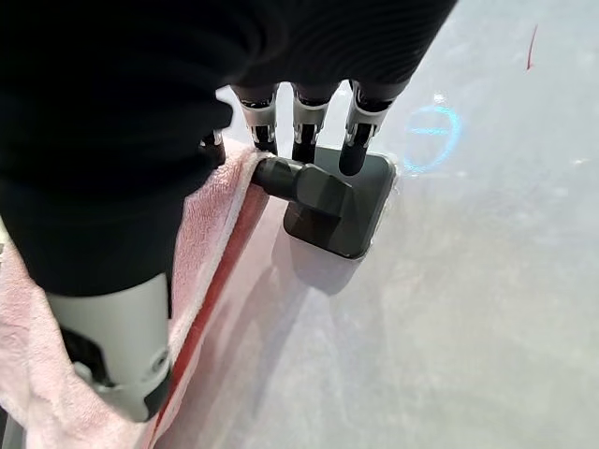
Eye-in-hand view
Seen from the camera, the spot at pixel <540, 335> lies at a depth of 5in.
From the lens, the spot at pixel <392, 412> is about 7in away.
The spot at pixel <399, 238> appears at a camera distance of 7in.
